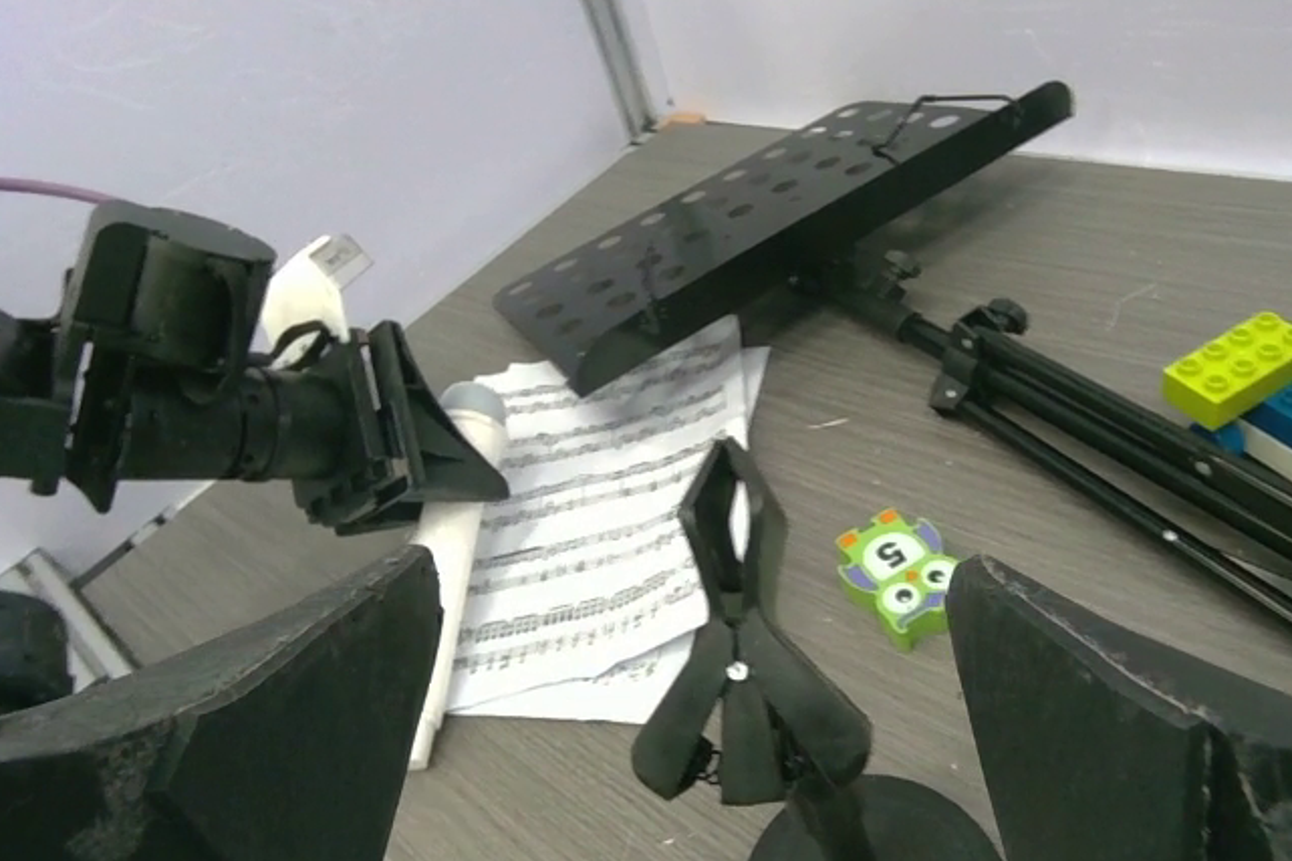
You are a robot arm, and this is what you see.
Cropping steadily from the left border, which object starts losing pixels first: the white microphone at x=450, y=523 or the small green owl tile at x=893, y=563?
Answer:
the white microphone
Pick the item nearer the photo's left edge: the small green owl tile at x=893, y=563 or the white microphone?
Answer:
the white microphone
